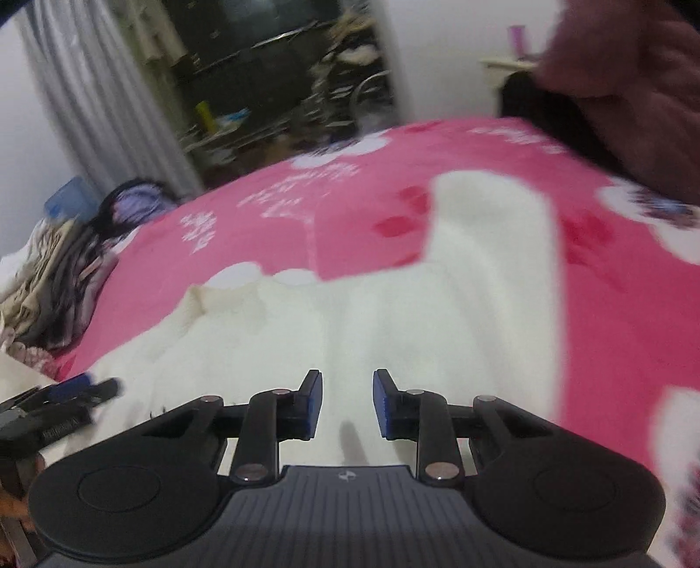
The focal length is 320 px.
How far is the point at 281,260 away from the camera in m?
0.374

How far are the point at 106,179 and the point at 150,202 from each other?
511 millimetres

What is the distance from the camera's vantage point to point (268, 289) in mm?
321

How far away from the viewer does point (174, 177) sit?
1.323m

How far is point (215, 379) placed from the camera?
0.254 m

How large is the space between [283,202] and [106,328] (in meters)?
0.337

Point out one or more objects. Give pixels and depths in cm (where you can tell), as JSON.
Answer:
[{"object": "white fleecy garment", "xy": [393, 314]}, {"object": "pink flowered bedspread", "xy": [271, 226], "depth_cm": 44.0}, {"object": "neckline", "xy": [227, 293], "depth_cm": 33.0}]

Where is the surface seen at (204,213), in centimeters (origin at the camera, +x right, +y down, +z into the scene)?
(-26.5, -16.1, 55.4)

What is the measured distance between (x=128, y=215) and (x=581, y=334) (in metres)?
1.255

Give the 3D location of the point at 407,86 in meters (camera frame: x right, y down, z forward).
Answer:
(0.284, -1.001, 1.278)

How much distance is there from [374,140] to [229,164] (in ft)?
7.271

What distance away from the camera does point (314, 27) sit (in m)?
2.096

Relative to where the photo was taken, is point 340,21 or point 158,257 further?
point 340,21

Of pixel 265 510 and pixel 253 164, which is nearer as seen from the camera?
pixel 265 510

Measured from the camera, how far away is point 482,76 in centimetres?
114.6

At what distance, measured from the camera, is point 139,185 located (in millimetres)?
1007

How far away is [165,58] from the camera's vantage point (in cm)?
170.4

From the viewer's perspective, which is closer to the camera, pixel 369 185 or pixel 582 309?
pixel 582 309
